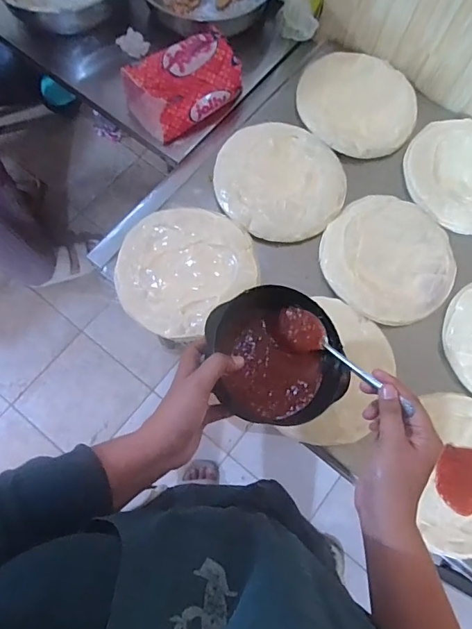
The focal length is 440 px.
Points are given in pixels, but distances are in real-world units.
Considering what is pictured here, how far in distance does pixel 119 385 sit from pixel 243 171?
0.921 meters

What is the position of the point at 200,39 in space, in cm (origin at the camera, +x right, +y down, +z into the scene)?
(-5.7, -44.7, 71.8)

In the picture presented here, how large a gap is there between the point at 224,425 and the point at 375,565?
97.2cm

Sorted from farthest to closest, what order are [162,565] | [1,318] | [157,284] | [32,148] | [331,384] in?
[32,148]
[1,318]
[157,284]
[331,384]
[162,565]

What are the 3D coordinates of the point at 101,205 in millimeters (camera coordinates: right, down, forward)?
(-491, -400, 1617)

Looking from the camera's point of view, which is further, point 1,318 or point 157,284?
point 1,318

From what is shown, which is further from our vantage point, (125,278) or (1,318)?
(1,318)

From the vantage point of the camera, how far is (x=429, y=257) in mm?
674

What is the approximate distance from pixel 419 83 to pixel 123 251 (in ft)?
1.973

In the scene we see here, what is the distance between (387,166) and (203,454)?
3.132 ft

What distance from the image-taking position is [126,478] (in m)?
0.373

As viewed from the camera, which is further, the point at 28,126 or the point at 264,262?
the point at 28,126

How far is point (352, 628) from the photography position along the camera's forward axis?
271mm

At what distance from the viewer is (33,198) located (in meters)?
1.621

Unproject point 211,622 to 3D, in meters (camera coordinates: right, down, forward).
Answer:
(-0.012, 0.156, 0.224)

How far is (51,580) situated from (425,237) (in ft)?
2.158

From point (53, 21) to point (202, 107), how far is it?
37.3cm

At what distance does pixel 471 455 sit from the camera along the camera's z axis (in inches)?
23.12

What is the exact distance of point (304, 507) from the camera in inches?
50.23

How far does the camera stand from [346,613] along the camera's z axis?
0.289 m

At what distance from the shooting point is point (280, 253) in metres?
0.674

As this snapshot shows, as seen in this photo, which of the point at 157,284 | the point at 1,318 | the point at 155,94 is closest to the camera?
the point at 157,284

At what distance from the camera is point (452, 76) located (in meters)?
0.734
